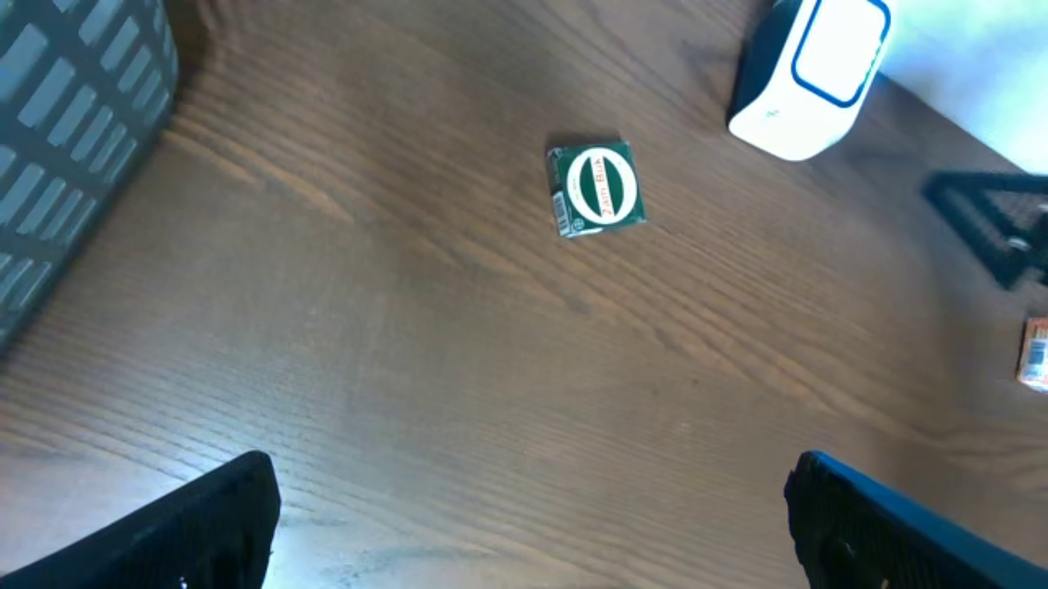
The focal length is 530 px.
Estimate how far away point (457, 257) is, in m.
0.379
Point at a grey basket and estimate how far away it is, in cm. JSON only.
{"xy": [89, 56], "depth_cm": 20.0}
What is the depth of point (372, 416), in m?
0.351
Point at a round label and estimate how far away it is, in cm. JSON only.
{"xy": [601, 179], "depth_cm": 39.3}
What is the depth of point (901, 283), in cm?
52.4
